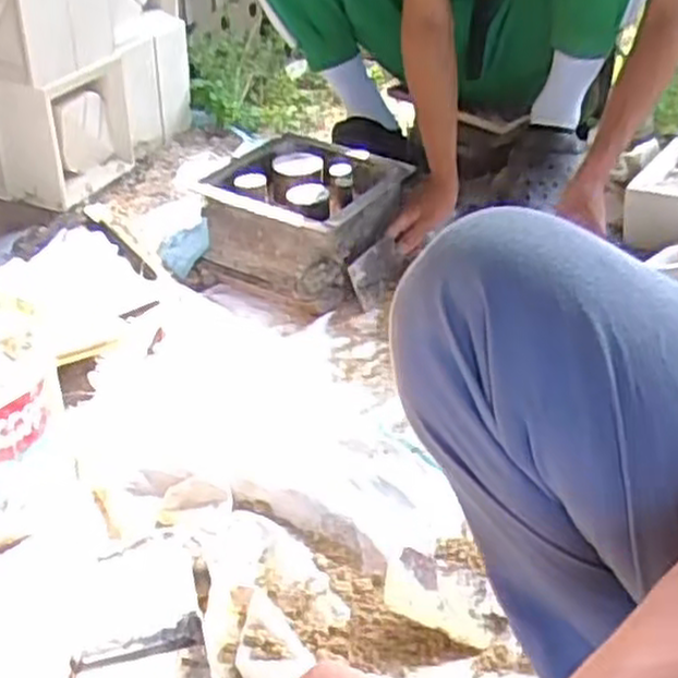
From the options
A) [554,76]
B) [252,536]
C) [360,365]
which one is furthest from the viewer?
[554,76]

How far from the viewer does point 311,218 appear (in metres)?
1.111

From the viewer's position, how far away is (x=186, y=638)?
2.035ft

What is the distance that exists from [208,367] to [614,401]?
693 millimetres

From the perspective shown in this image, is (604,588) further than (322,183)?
No

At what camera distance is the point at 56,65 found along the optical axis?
1.188 meters

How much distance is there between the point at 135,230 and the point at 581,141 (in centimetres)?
78.5

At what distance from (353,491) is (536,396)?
46.7 centimetres

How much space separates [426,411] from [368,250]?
29.07 inches

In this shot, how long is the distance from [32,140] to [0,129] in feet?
0.202

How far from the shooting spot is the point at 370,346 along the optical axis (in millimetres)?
1095

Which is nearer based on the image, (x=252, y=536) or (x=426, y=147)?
(x=252, y=536)

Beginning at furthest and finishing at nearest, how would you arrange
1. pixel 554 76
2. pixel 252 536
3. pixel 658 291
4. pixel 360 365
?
pixel 554 76 > pixel 360 365 > pixel 252 536 > pixel 658 291

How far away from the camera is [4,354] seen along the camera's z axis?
83.2cm

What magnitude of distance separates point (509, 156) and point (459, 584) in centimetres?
95.8

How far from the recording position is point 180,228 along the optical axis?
1.292 metres

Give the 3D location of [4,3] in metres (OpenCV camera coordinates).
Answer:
(-0.440, -0.442, 1.102)

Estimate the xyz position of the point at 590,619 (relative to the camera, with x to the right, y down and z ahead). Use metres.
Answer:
(0.132, 0.148, 0.451)

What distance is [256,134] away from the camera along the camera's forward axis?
1587 mm

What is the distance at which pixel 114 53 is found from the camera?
1326 mm

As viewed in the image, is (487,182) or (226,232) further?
(487,182)

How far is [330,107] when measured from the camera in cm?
171.3

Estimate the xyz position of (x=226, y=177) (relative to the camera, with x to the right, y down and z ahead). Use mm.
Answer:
(-161, -231, 1202)
